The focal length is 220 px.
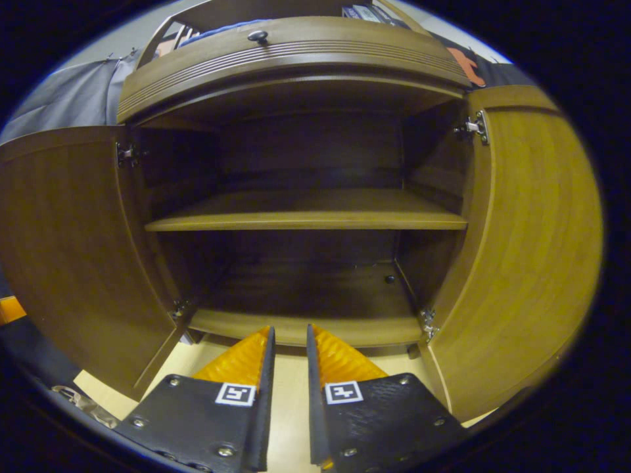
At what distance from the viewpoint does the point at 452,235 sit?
30.6cm

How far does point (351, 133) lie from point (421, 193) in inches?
9.70

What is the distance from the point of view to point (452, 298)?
0.926 feet

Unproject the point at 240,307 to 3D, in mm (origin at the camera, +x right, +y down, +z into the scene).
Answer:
(-181, 200, 472)

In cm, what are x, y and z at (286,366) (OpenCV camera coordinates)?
(-5.8, 34.4, 40.3)

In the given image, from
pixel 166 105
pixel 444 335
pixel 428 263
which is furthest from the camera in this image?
pixel 428 263

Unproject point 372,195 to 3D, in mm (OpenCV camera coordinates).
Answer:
(122, -98, 431)

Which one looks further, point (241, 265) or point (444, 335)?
point (241, 265)

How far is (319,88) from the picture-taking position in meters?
0.237

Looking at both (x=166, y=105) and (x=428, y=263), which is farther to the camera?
(x=428, y=263)

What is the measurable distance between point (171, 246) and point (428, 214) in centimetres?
48.4

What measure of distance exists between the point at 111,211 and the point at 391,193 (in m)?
0.549

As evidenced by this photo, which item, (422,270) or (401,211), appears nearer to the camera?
(401,211)

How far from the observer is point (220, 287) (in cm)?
54.5

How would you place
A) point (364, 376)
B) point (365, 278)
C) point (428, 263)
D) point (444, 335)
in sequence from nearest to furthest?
point (364, 376) → point (444, 335) → point (428, 263) → point (365, 278)

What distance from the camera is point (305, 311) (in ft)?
1.557

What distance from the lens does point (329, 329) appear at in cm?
41.2

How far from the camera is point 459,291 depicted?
266 mm

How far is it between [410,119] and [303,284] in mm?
581

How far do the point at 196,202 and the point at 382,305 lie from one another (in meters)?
0.544

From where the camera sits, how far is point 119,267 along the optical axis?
22.1 cm

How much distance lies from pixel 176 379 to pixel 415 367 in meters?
0.529

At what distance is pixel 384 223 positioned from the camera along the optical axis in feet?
0.902
